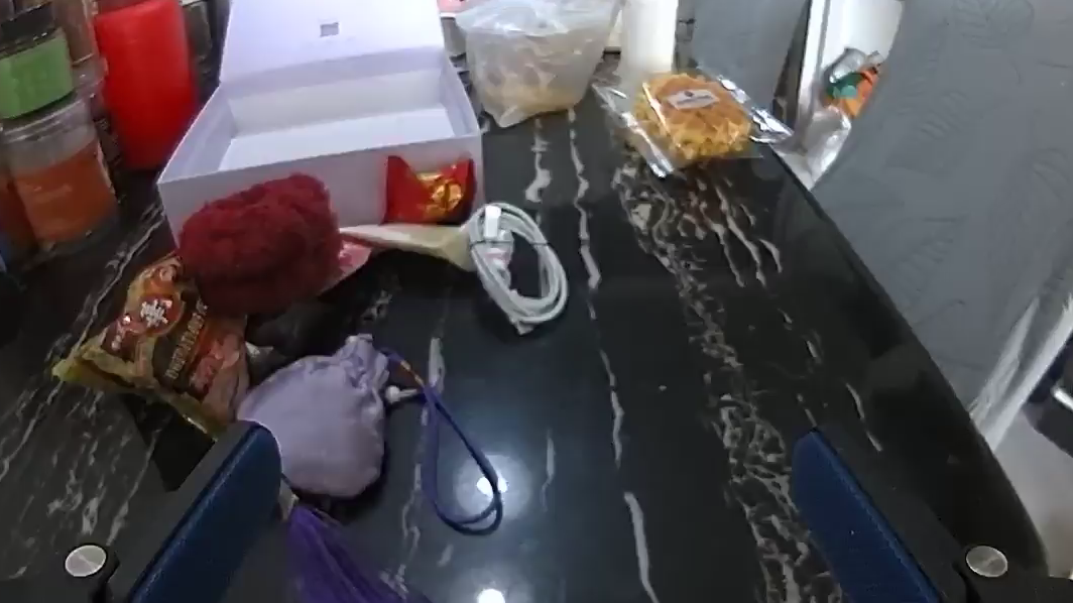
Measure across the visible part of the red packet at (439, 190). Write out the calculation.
True size ≈ 5.5 cm
Edge pixels: (386, 189), (474, 192)
Apparent size = √((474 − 386)² + (192 − 189)²) = 88 px
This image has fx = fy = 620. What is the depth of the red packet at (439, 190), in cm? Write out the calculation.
Depth = focal length × true size ÷ apparent size = 620 × 5.5 ÷ 88 = 38.8 cm
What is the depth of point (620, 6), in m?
0.565
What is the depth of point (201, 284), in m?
0.234
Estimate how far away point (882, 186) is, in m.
0.628
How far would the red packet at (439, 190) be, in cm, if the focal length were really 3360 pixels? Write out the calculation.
Depth = focal length × true size ÷ apparent size = 3360 × 5.5 ÷ 88 = 210.0 cm
